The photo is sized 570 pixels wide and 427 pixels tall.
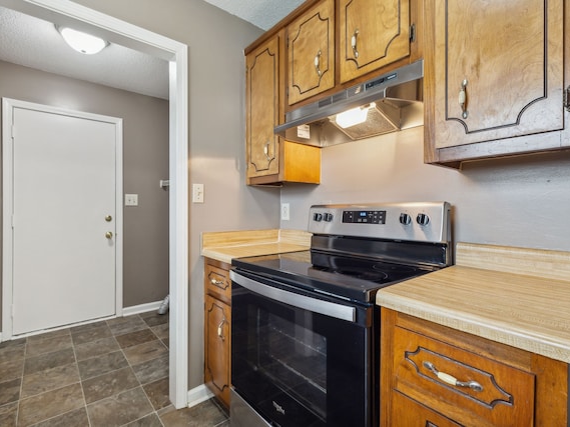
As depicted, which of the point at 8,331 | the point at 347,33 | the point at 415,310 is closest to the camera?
the point at 415,310

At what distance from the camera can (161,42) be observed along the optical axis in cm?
155

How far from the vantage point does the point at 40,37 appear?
2.01 metres

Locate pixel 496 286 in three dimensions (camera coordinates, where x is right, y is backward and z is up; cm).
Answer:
(64, -91, -22)

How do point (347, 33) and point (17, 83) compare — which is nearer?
point (347, 33)

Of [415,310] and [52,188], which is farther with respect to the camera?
[52,188]

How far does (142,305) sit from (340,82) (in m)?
2.94

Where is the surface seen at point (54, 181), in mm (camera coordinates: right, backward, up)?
(-2108, -2525, 293)

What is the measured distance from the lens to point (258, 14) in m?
1.88

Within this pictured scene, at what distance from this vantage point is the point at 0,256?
90.7 inches

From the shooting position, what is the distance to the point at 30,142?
2.41m

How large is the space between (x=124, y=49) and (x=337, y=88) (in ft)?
5.99

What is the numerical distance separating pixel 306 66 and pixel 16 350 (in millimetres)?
2983

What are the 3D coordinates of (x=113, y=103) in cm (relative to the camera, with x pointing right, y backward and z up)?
(-175, -285, 112)

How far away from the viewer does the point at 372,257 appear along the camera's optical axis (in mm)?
1408

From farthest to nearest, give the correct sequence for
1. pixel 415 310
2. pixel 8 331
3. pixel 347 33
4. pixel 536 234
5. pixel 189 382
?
pixel 8 331
pixel 189 382
pixel 347 33
pixel 536 234
pixel 415 310

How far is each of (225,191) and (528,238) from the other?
1.49 m

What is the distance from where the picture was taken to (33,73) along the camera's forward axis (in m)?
2.43

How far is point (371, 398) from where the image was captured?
83 cm

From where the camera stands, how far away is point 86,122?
8.80 feet

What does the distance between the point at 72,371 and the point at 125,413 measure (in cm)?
70

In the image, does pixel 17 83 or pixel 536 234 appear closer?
pixel 536 234

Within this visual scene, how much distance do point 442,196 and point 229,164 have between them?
1.21m
